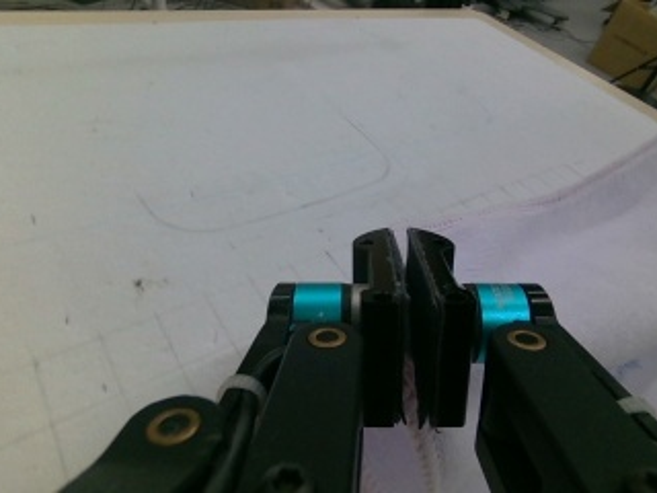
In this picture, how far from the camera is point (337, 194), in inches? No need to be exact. 10
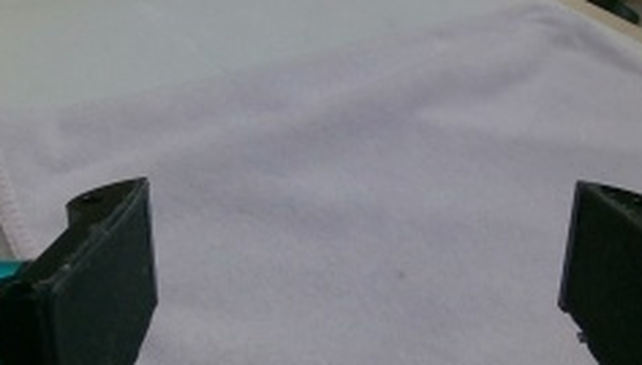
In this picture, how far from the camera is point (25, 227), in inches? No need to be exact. 7
